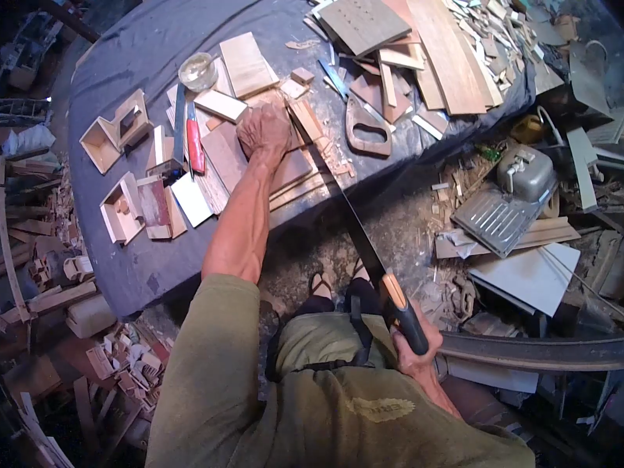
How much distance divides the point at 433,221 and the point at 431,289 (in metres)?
0.409

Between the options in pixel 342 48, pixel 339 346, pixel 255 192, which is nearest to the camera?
pixel 255 192

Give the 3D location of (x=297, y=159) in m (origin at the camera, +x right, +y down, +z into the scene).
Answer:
(-0.029, -0.143, 0.443)

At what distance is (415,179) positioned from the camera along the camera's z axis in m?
1.268

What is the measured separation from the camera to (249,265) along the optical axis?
0.273 meters

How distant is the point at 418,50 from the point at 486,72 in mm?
276

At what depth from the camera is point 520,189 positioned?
0.965 m

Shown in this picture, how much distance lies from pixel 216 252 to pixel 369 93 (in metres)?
0.474

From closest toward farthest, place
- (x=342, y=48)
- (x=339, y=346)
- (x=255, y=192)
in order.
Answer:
1. (x=255, y=192)
2. (x=339, y=346)
3. (x=342, y=48)

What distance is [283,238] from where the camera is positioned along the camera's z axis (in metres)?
1.241

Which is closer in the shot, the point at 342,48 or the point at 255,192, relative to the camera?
the point at 255,192

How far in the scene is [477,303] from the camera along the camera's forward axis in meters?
1.259

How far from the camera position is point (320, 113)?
1.594ft

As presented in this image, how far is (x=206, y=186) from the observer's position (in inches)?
17.94

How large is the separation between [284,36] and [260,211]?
1.764ft

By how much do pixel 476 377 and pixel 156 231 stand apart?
1.806 m

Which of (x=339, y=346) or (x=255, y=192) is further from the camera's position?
(x=339, y=346)

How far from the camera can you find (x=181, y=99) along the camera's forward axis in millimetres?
442

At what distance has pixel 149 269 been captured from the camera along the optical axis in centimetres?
49.8

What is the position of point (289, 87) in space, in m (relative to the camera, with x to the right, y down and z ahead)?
(-0.053, -0.340, 0.478)

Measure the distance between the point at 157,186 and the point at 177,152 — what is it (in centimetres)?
8.5

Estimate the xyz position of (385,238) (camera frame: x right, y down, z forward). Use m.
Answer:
(0.406, 0.028, 1.280)
